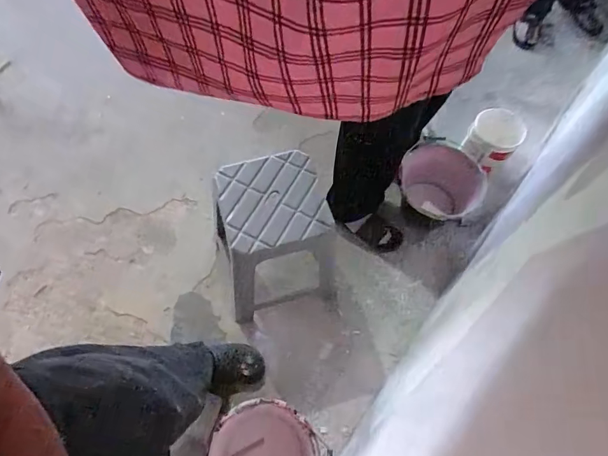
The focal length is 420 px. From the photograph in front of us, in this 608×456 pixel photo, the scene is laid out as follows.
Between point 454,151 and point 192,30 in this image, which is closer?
point 192,30

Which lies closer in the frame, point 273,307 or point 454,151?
point 273,307

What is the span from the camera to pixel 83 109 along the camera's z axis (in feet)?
5.70

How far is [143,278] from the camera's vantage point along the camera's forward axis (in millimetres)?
1437

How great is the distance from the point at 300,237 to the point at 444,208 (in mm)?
770

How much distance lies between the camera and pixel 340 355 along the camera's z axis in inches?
53.68

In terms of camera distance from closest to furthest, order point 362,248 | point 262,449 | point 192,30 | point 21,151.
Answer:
point 192,30, point 262,449, point 362,248, point 21,151

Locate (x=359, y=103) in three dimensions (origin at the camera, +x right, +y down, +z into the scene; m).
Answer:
(0.082, -0.184, 0.630)

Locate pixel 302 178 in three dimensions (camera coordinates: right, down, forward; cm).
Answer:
(-0.6, -13.3, 112.7)

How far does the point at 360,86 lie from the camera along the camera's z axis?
586 millimetres

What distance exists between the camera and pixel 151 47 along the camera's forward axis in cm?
63.6

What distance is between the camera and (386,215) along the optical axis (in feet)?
5.21

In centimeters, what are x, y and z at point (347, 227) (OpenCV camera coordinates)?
(15.4, -0.1, 149.7)

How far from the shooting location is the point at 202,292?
4.654ft

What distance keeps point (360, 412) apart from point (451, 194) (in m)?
0.83

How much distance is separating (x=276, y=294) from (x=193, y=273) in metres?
0.30

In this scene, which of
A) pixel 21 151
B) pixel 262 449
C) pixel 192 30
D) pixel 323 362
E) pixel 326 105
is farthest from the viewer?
pixel 21 151

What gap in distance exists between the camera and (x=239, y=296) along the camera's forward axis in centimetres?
140.8

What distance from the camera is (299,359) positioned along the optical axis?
1.35m

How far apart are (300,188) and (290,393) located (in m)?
0.65

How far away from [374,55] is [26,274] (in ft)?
4.66

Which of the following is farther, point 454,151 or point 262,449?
point 454,151

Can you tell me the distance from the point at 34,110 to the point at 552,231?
1859 mm
